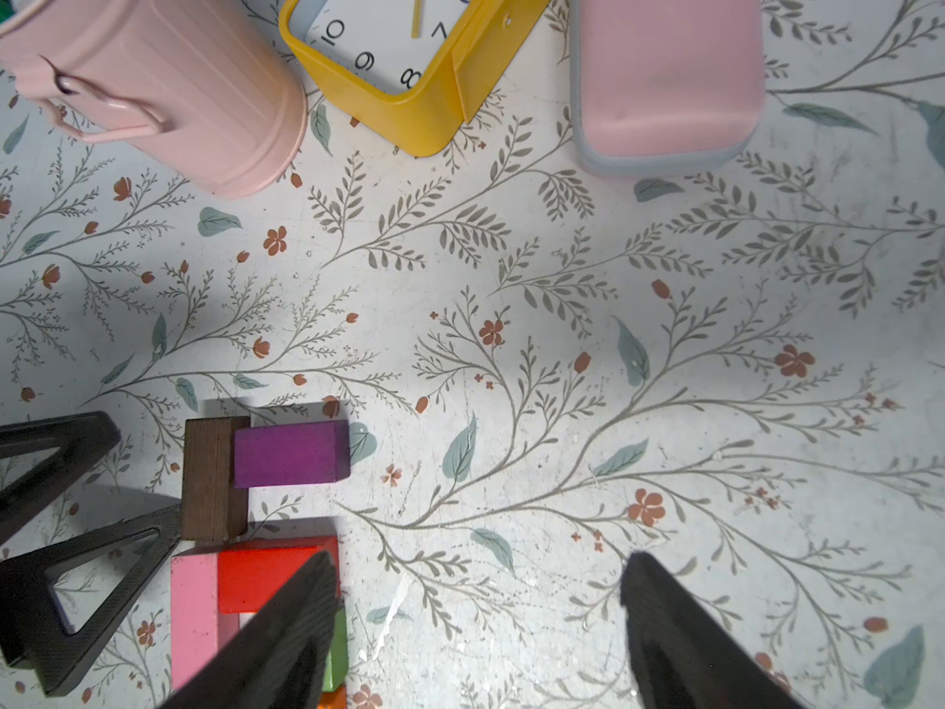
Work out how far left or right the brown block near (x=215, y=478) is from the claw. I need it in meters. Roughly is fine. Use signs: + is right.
-0.14
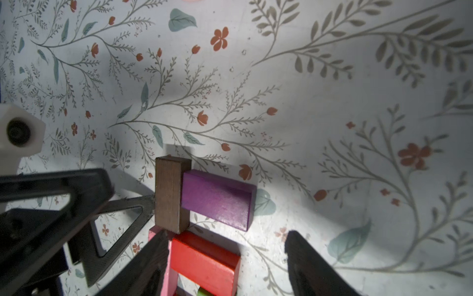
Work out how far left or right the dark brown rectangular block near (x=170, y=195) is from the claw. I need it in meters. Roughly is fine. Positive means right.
-0.05
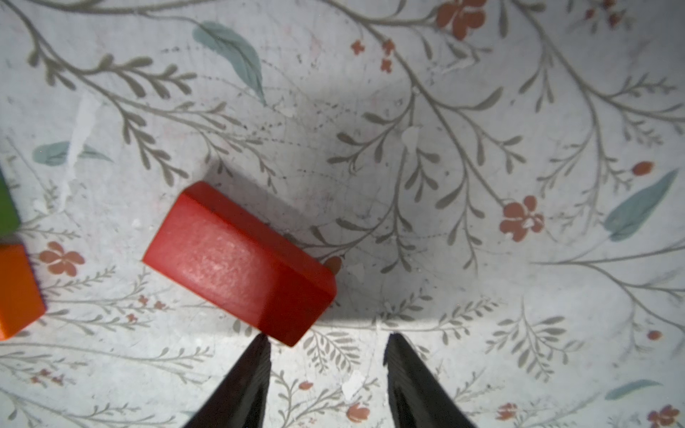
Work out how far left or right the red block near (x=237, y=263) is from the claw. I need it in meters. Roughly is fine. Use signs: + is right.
-0.03
